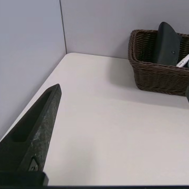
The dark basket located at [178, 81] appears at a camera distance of 38 centimetres.
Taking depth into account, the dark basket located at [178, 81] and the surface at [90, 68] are 26 centimetres apart.
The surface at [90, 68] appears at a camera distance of 53 centimetres.
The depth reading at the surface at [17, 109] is 41 centimetres.
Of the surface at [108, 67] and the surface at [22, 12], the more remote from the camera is the surface at [108, 67].
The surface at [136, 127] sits 36 centimetres from the camera.
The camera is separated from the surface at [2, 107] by 36 centimetres.
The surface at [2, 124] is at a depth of 36 centimetres.
